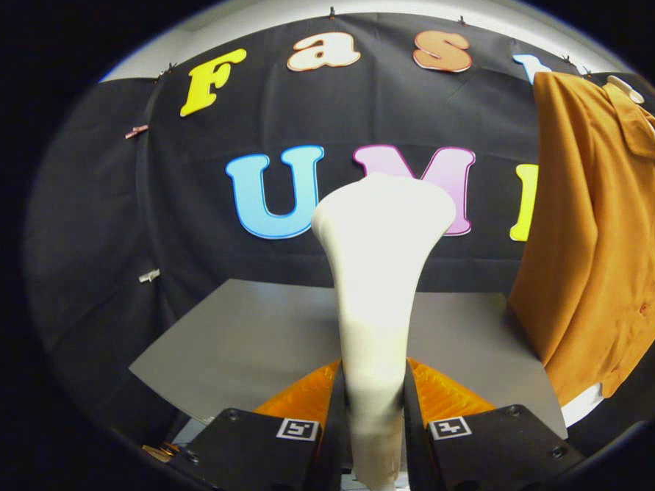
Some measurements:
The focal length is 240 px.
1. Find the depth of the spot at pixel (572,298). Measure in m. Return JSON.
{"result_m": 0.144}
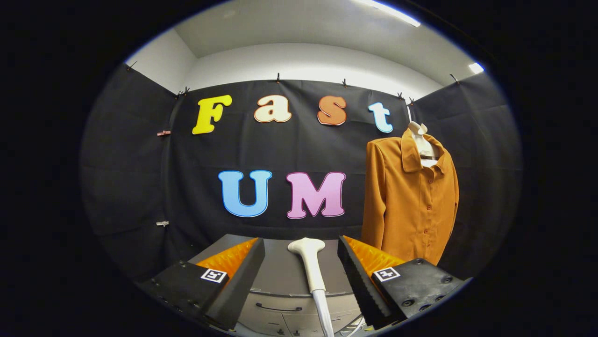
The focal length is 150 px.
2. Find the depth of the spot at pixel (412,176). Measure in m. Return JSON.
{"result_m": 0.388}
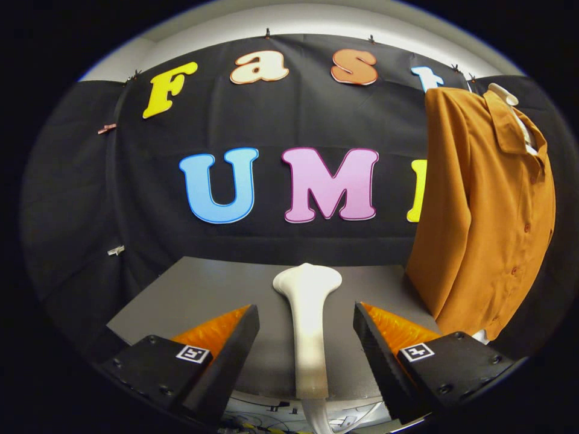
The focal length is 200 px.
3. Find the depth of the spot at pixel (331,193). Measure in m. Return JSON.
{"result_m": 0.744}
